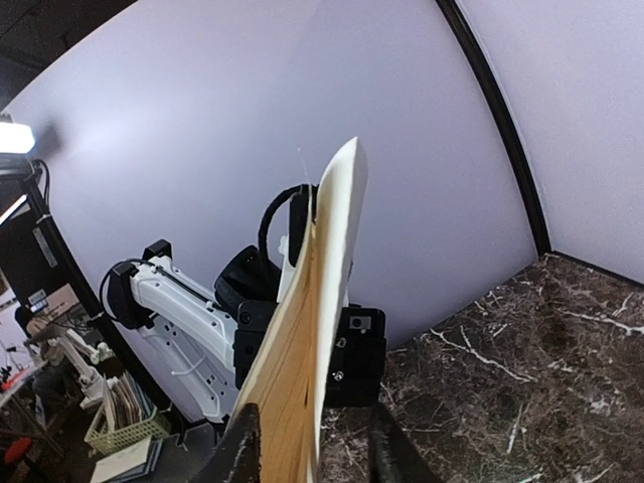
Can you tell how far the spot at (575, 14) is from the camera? 344 millimetres
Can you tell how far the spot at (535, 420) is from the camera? 364 millimetres
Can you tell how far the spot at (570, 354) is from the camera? 421 millimetres
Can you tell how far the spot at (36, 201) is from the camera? 596 millimetres
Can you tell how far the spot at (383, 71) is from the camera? 636 millimetres
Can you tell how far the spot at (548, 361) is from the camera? 440 millimetres
